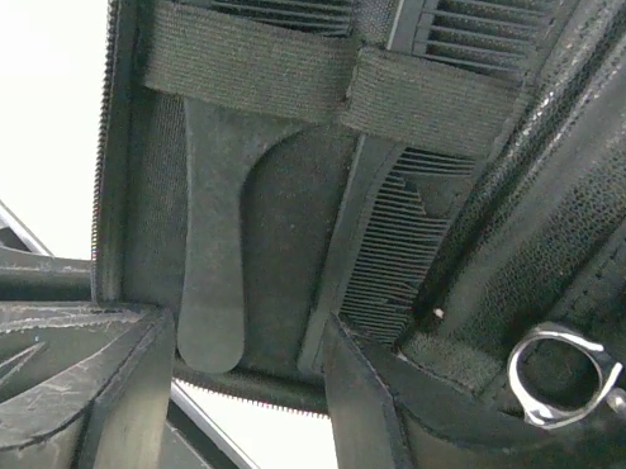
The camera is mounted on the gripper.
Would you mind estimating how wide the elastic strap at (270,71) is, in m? 0.020
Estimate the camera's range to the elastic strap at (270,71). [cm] 12.3
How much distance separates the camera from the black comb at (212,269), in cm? 15.8
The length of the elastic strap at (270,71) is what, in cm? 8.0
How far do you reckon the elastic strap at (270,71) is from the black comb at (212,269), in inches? 2.3
